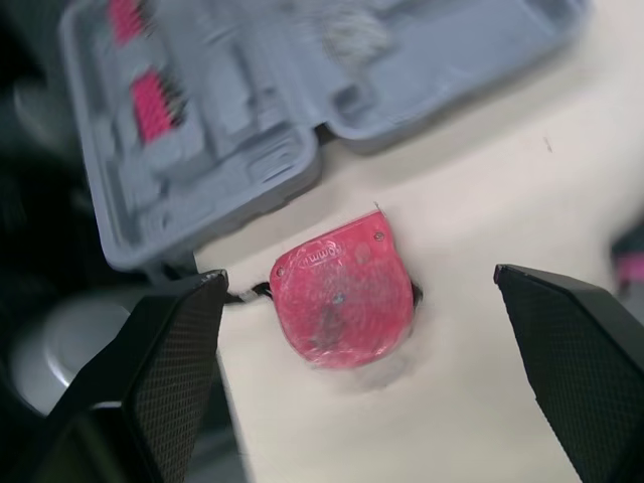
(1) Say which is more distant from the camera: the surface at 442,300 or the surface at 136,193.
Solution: surface at 136,193
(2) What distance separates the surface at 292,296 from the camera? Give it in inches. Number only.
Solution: 6.6
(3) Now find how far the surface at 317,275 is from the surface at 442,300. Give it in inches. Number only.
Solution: 2.1
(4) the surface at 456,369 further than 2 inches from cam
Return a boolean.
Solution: True
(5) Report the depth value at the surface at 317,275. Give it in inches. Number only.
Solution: 6.6
